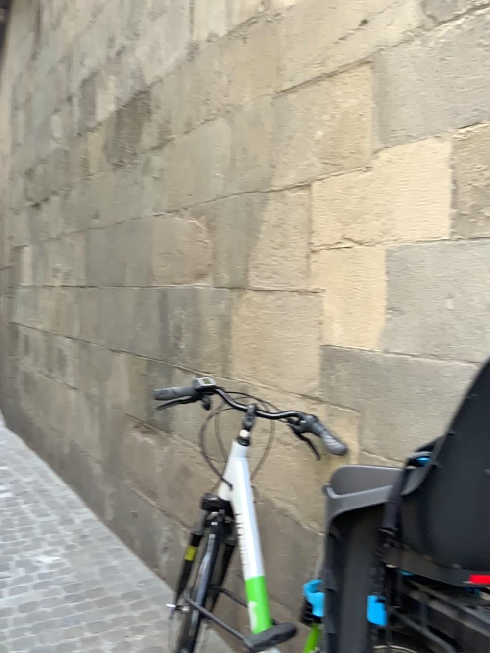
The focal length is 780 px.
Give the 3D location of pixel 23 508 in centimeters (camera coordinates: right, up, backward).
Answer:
(-137, -113, -497)

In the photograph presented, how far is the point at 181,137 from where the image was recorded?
348cm

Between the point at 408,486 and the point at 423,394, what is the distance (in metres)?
0.61

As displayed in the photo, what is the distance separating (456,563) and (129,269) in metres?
2.96

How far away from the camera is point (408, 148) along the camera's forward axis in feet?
6.68

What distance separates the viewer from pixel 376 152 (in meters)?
2.17

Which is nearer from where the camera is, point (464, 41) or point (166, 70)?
point (464, 41)

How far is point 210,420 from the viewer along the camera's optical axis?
129 inches

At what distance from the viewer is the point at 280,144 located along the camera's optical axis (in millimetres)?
2652

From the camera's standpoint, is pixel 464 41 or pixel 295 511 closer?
pixel 464 41

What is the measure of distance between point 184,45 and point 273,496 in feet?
6.61

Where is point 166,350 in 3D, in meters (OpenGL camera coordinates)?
(-0.37, -0.11, -3.71)

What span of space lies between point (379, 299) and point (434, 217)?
30 centimetres

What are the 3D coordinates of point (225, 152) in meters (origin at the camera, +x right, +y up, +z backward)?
(-0.08, 0.69, -3.05)

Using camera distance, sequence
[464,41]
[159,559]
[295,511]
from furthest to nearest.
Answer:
1. [159,559]
2. [295,511]
3. [464,41]

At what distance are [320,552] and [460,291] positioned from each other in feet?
3.35

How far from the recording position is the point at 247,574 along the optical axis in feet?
7.38

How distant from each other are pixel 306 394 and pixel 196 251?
1.01 metres

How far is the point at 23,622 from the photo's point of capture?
10.9ft

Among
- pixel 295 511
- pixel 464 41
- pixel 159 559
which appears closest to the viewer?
pixel 464 41

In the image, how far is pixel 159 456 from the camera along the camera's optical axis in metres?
3.71

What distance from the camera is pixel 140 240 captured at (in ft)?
13.1
